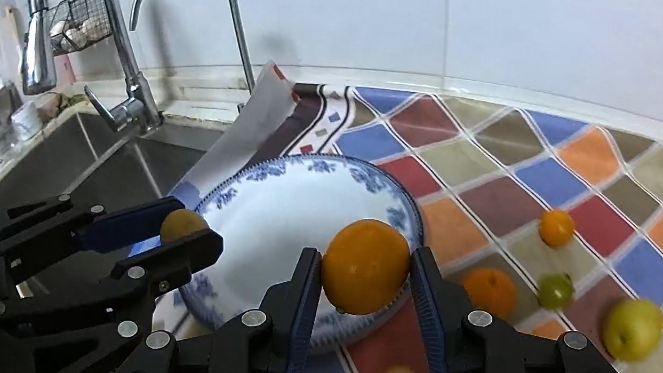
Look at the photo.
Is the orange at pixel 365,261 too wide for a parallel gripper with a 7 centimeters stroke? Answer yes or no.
no
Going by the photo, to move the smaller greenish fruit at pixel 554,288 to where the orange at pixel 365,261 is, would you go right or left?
left
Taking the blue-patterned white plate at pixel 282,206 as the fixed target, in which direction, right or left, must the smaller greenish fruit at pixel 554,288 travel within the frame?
left
